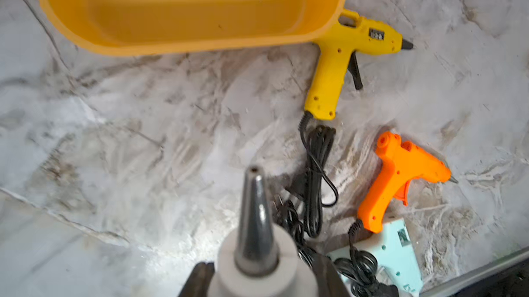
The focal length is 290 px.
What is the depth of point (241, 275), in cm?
7.0
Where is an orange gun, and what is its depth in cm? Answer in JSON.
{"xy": [407, 162], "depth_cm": 34.4}
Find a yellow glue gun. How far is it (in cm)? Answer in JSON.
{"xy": [358, 34], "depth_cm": 31.3}
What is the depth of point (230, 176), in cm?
31.1
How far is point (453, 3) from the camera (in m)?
0.380
